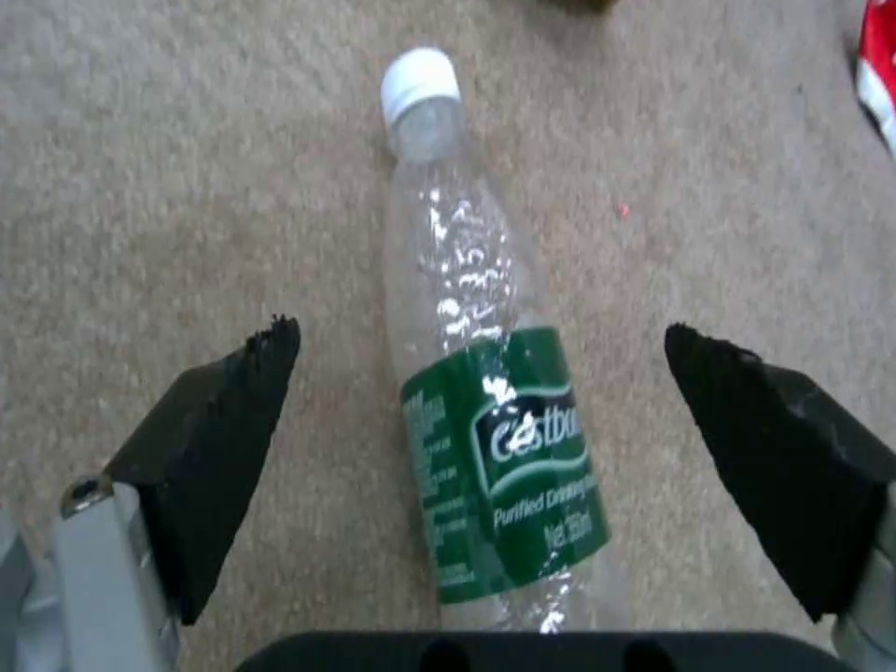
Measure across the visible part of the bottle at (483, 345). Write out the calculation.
Actual size ≈ 5.9 cm
Endpoints: (393, 363), (557, 331)
Apparent size = √((557 - 393)² + (363 - 331)²) = 167 px
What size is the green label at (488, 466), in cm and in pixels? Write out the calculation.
Actual size ≈ 5.6 cm
Endpoints: (418, 484), (585, 442)
Apparent size = √((585 - 418)² + (484 - 442)²) = 172 px
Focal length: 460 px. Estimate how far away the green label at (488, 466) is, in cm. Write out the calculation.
Distance from the camera = focal length × actual size / apparent size = 460 × 5.6 / 172 = 15.0 cm
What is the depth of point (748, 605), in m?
0.245
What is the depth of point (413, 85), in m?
0.185
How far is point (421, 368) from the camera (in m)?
0.156
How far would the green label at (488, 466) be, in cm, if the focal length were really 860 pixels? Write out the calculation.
Distance from the camera = focal length × actual size / apparent size = 860 × 5.6 / 172 = 28.0 cm
